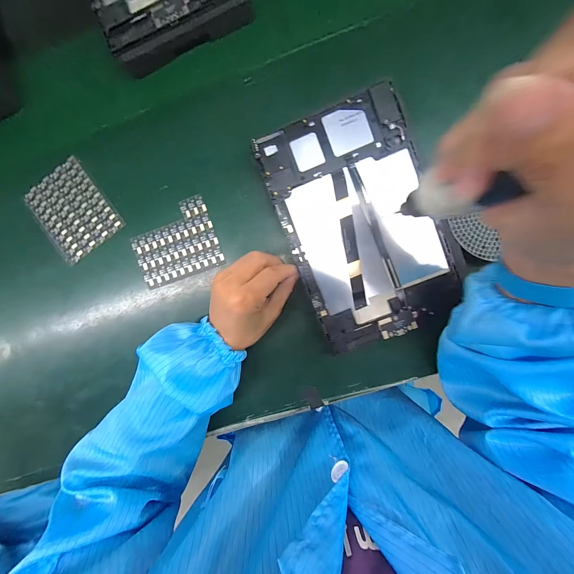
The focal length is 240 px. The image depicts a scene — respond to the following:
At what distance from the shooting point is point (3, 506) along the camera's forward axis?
43.8cm

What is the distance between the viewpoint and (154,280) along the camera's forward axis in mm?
286

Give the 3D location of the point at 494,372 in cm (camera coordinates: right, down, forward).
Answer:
(16.8, 6.9, 19.5)

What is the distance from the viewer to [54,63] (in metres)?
0.269

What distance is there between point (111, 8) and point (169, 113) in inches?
4.00

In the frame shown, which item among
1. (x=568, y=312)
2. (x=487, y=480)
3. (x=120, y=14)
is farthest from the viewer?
(x=120, y=14)

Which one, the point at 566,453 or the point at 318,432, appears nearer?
the point at 566,453

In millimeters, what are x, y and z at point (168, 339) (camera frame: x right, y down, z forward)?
(-114, 50, 234)

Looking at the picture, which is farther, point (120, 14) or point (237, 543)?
point (120, 14)

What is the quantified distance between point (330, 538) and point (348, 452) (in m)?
0.083

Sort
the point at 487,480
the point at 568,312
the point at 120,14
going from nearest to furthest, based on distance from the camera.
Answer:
1. the point at 568,312
2. the point at 487,480
3. the point at 120,14

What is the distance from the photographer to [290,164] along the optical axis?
246 millimetres

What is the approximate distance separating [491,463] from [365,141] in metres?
0.313

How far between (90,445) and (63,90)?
38.7 cm

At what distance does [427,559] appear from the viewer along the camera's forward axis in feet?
0.503

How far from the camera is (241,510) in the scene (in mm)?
216

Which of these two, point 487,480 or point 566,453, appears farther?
point 487,480

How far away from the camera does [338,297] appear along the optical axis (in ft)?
0.842

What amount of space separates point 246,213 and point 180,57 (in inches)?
7.25

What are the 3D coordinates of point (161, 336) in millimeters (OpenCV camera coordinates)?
(-121, 48, 232)

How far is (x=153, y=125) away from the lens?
0.283 meters

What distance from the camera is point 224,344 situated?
9.37 inches

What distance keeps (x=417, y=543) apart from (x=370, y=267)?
211 millimetres
